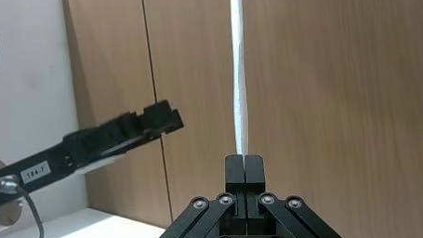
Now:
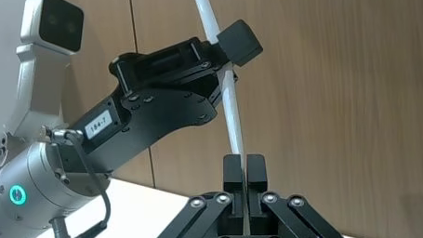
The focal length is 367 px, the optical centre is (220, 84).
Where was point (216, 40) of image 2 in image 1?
moved
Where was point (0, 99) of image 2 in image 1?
[21, 140]
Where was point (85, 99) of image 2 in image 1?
hidden
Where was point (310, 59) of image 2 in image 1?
[327, 101]
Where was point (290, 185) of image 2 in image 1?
hidden
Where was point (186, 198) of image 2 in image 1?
out of view
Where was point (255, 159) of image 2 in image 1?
on the gripper
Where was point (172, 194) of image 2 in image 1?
hidden
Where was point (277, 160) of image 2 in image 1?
hidden
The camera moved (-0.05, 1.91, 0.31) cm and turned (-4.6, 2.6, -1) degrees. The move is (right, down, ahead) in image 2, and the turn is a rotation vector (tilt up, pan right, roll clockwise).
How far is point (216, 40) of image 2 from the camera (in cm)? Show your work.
Match in image 1: it moved, so can't triangulate
Estimated depth ≈ 21.4 cm
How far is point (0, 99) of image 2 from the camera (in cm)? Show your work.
Match in image 1: (21, 140)
Lens distortion: small
With the camera's turn undone = (21, 140) rotated by (4.6, -2.6, 1) degrees = (0, 108)
Parallax in y = 108 − 99 = 9 px, too small to triangulate
Estimated depth ≈ 85.1 cm
